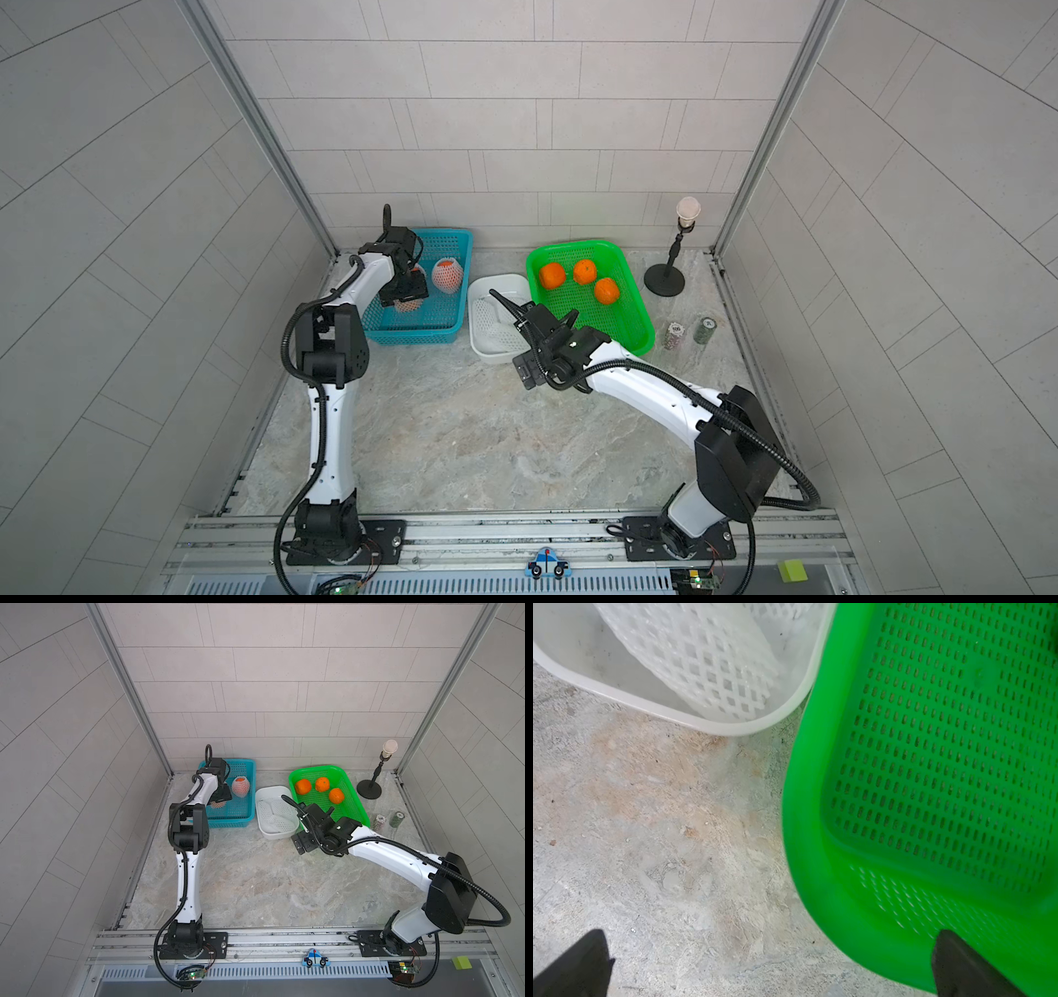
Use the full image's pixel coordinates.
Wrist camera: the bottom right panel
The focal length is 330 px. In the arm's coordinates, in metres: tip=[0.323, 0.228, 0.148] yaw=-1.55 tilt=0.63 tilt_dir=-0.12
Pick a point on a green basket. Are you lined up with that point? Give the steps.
Green basket: at (818, 903)
Spot straight below the gripper: (746, 868)
Gap right in the picture: about 0.026 m
Gap up in the picture: about 0.000 m
Picture right, in the arm's axes = (cos(yaw), sin(yaw)) = (cos(-1.55), sin(-1.55)) = (0.021, -1.000)
Picture up, in the arm's axes = (-sin(yaw), cos(yaw)) = (1.000, 0.021)
Move = gap right * picture right + gap up * picture up = 0.026 * (0.021, -1.000) + 0.000 * (1.000, 0.021) = (0.001, -0.026) m
New position = tip + move = (0.323, 0.228) + (0.001, -0.026) = (0.324, 0.202) m
Length of the move = sqrt(0.001^2 + (-0.026)^2) = 0.026 m
Lined up (within 0.02 m)? 0.026 >= 0.02, so no
